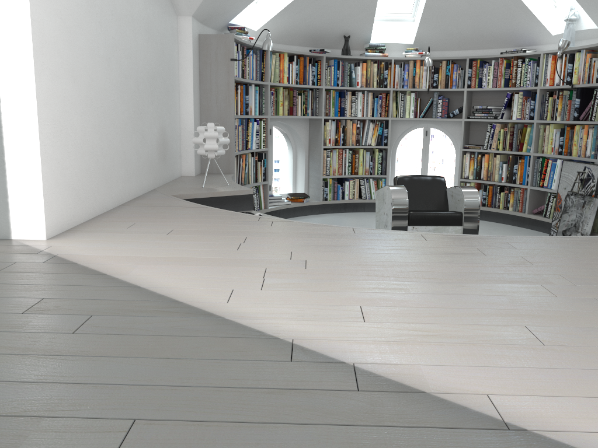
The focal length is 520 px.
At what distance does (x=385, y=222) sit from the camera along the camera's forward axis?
4942mm

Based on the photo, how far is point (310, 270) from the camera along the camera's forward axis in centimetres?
204

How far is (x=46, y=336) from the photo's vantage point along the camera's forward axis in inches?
54.9

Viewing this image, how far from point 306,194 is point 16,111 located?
186 inches

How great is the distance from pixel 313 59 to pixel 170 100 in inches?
99.4

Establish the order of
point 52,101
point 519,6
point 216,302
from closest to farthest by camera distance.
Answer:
1. point 216,302
2. point 52,101
3. point 519,6

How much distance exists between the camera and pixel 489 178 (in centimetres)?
654

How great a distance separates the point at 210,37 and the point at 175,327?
4.12 m

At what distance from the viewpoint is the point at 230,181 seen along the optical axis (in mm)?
4648

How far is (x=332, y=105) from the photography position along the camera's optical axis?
6.76 m

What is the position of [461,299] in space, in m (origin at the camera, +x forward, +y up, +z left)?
(1.74, -0.31, -0.54)

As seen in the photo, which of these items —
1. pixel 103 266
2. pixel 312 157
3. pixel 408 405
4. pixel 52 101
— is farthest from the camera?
pixel 312 157

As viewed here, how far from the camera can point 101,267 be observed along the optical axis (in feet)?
6.65

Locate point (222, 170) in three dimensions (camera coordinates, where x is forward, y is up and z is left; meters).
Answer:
(5.26, 0.39, 0.77)

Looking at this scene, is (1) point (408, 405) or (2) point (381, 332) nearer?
(1) point (408, 405)

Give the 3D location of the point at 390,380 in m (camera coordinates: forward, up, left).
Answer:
(1.20, -0.40, -0.21)

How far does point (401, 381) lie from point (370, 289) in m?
0.65

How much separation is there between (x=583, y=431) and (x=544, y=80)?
568cm

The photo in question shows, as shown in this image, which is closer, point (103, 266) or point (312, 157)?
point (103, 266)

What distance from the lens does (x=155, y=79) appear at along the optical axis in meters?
4.11

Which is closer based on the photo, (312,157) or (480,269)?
(480,269)

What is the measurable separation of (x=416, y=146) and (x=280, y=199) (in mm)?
26049

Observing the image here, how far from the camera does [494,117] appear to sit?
6.38m
